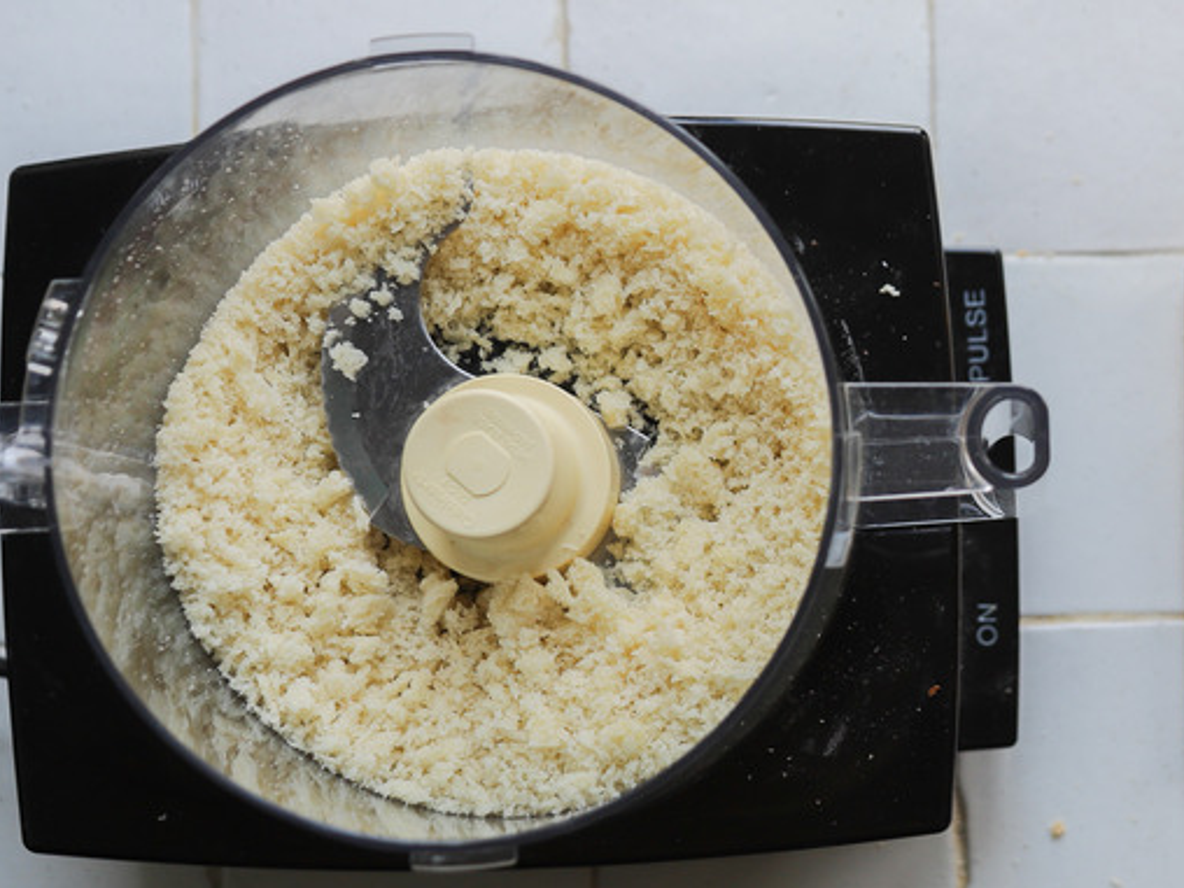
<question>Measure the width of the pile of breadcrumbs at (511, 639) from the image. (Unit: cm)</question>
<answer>16.4 cm</answer>
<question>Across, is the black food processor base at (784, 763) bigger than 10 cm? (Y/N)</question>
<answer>Y</answer>
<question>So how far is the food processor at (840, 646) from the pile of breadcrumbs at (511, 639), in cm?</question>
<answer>8.1 cm</answer>
